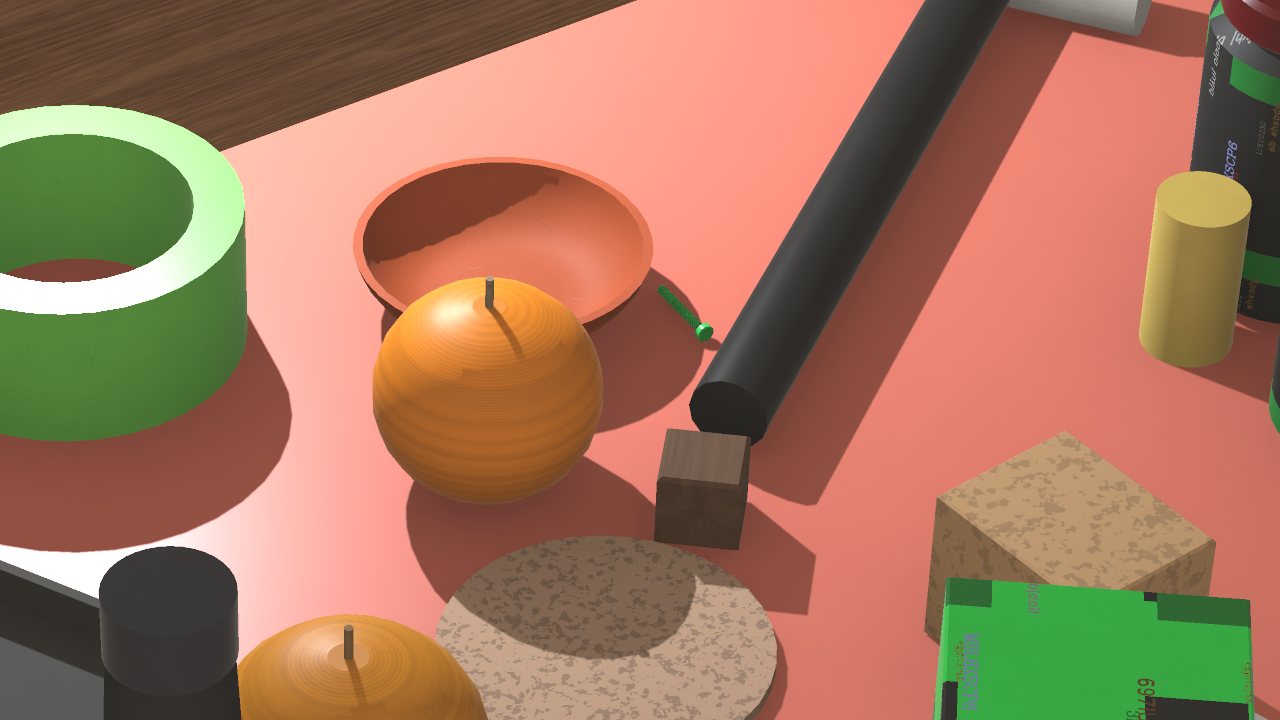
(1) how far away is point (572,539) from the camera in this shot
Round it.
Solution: ~5 ft.
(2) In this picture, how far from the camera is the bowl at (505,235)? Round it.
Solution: ~5 ft.
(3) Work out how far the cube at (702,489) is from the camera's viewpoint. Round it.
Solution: ~5 ft.
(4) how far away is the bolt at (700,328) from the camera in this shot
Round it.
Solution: ~5 ft.
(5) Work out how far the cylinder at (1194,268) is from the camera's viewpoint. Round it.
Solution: ~5 ft.
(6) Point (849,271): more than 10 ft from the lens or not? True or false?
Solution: False.
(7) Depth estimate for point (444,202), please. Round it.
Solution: ~5 ft.
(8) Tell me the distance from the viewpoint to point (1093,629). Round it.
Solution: ~4 ft.
